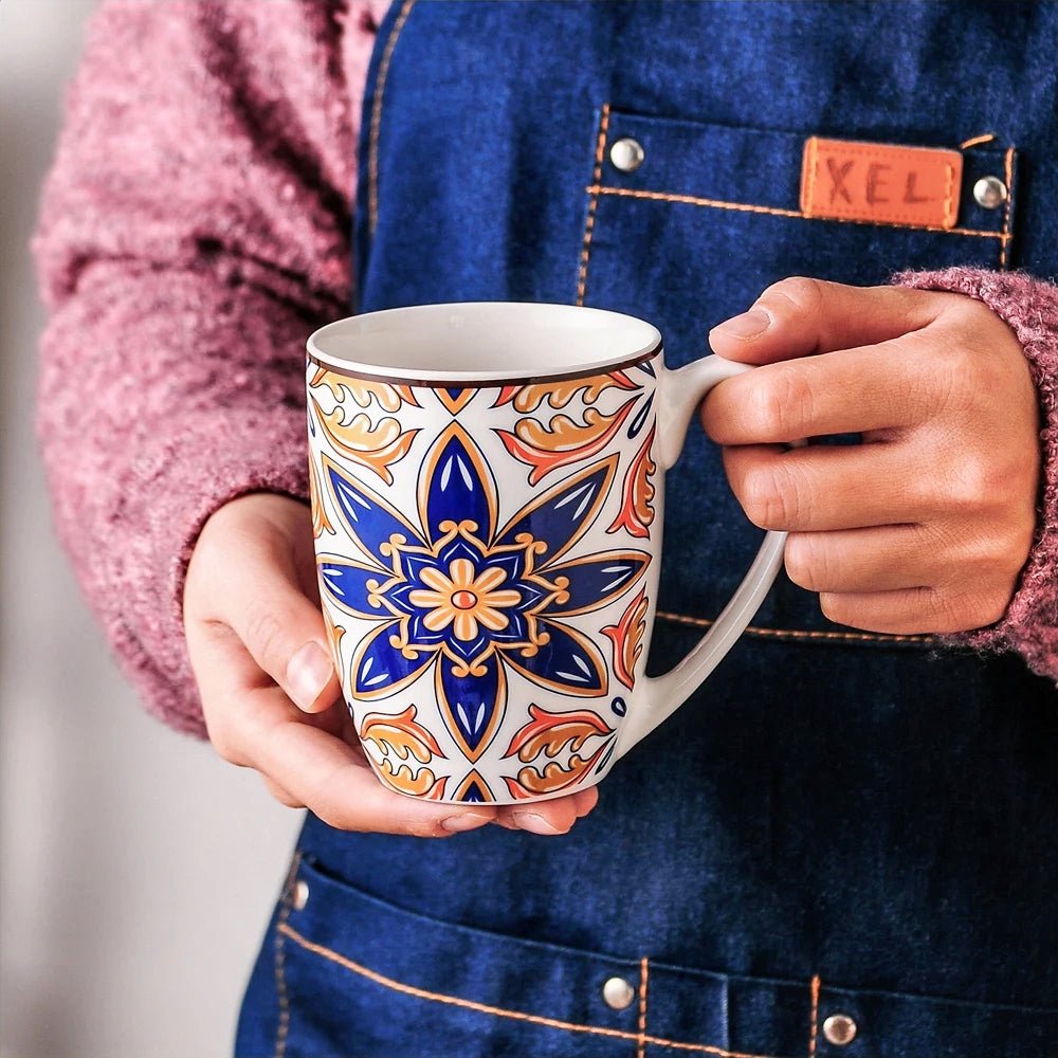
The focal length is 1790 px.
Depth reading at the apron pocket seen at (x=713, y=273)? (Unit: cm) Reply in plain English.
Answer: It's 50.8 centimeters away.
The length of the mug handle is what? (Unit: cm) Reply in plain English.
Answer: Approximately 8.9 centimeters.
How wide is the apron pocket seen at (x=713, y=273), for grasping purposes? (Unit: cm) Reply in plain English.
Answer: Something like 11.9 centimeters.
